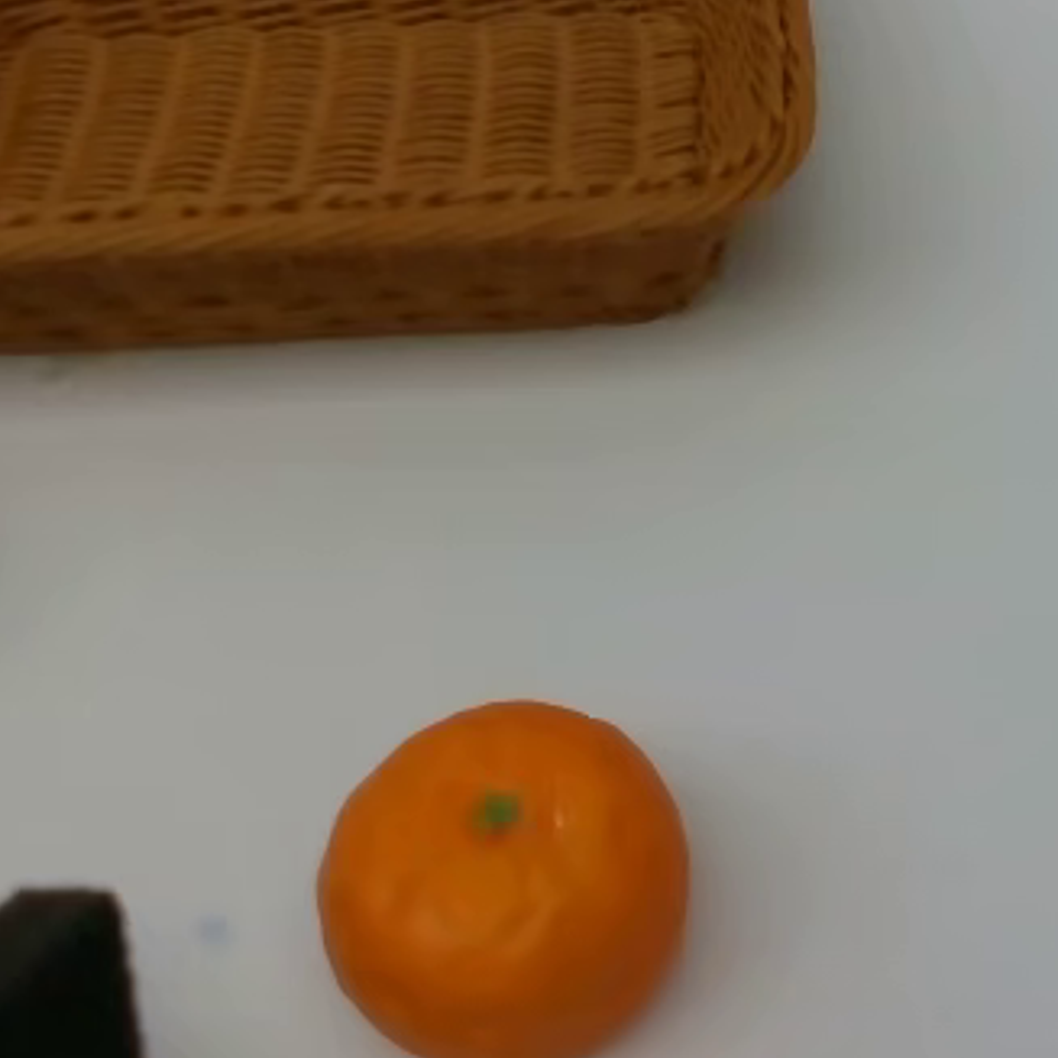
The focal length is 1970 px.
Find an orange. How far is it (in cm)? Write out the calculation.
Location: (506, 871)
Edges: (376, 1024), (642, 758)
Span in pixels = sqrt((642 - 376)**2 + (1024 - 758)**2) = 376 px
Physical span ~ 7.1 cm
Depth = focal length * physical span / span in pixels = 1970 * 7.1 / 376 = 37.2 cm
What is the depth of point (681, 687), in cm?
46.5
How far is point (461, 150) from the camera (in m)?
0.60
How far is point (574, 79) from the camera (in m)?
0.62
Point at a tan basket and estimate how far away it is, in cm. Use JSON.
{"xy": [467, 72], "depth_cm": 63.0}
